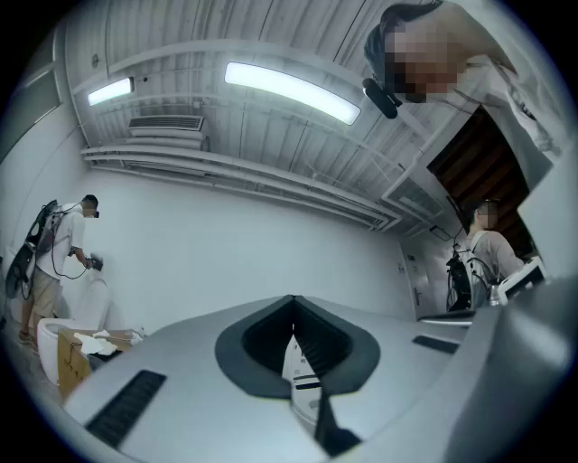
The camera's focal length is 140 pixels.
Operator: Tell me how far into the scene the point at x=364, y=218 sits, measured from the camera. Report lengths in m. Return JSON.
Robot: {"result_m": 2.22}
Operator: How far off is the point at x=289, y=250 from whoever took this picture? Report lengths in m. Return JSON.
Robot: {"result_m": 1.59}
Operator: How far off is the point at x=192, y=242 from whoever took this picture? Report lengths in m. Return JSON.
Robot: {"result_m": 1.27}
Operator: Quick one: depth of the point at x=389, y=235? Report lengths in m. Return JSON.
Robot: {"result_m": 2.48}
Operator: does the point at x=219, y=216 sit further than 0.8 metres away from the lens
Return JSON.
Robot: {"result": true}
Operator: Please report the distance between the lens and the point at x=232, y=148. Report lengths in m. Return JSON.
Robot: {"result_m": 1.60}
Operator: Let me know whether the point at x=297, y=208 is farther from the camera than 3.3 metres. Return JSON.
Robot: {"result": false}
Operator: I'd like to know the distance between the point at x=297, y=208 and the point at x=289, y=250. Report lengths in m. Return JSON.
Robot: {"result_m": 0.71}
